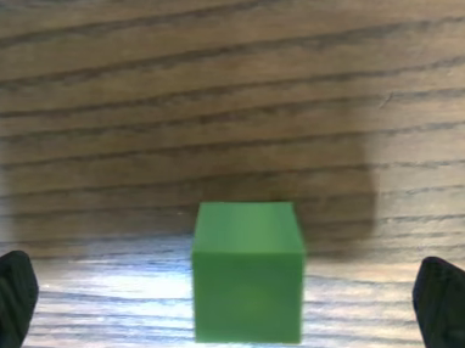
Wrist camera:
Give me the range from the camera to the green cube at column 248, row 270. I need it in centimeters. 8.9 centimeters
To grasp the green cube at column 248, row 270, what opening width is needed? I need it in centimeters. 2.5 centimeters
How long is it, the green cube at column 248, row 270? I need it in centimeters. 3.5 centimeters
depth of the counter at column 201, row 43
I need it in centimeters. 10.3 centimeters
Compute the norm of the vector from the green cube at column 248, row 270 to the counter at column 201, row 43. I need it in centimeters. 5.8 centimeters
